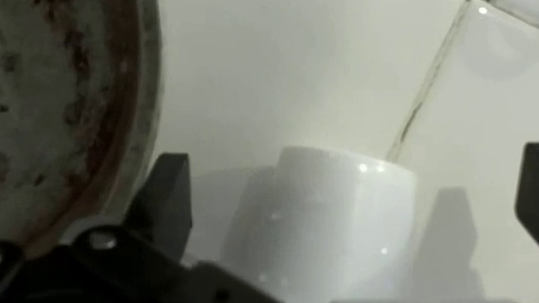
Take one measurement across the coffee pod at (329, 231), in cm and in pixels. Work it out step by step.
Actual span ≈ 5.3 cm
Endpoints: (240, 200), (411, 261)
Span in the image = √((411 − 240)² + (261 − 200)²) = 182 px
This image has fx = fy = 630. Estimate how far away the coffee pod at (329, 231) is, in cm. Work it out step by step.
Depth = focal length × actual span ÷ span in the image = 630 × 5.3 ÷ 182 = 18.3 cm
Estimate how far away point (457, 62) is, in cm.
19.0
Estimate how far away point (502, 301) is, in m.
0.181
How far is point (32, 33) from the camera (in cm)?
18.7
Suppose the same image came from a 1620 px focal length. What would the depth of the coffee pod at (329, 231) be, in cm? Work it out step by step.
Depth = focal length × actual span ÷ span in the image = 1620 × 5.3 ÷ 182 = 47.2 cm
